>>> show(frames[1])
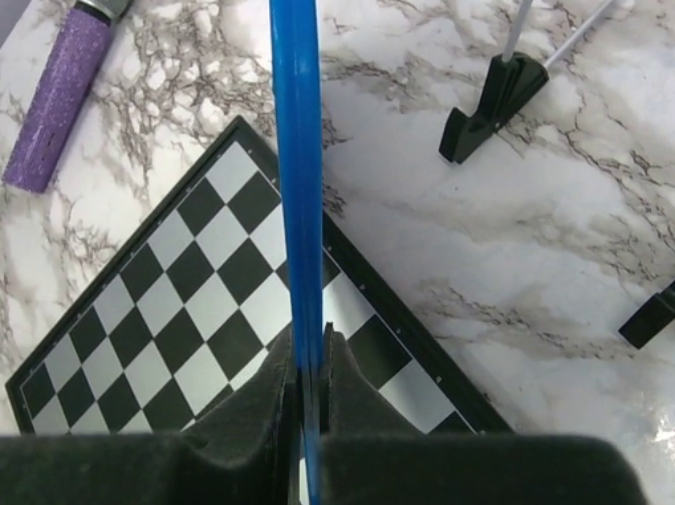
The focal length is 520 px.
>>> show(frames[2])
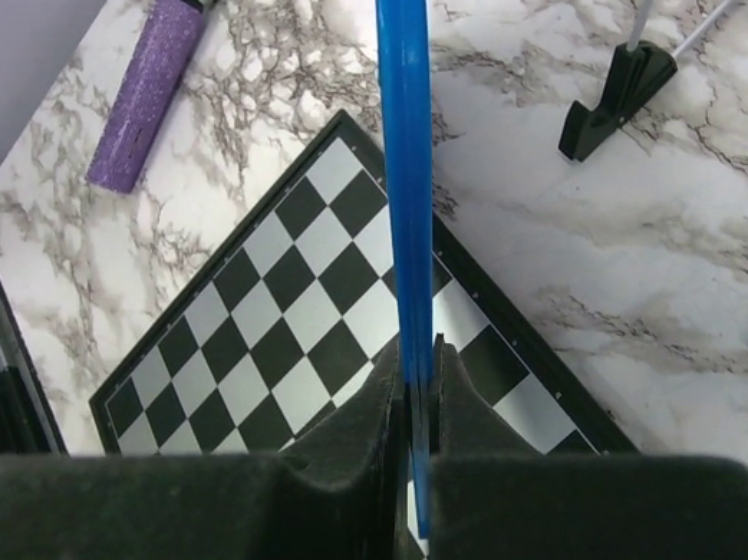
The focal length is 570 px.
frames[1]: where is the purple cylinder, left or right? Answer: left
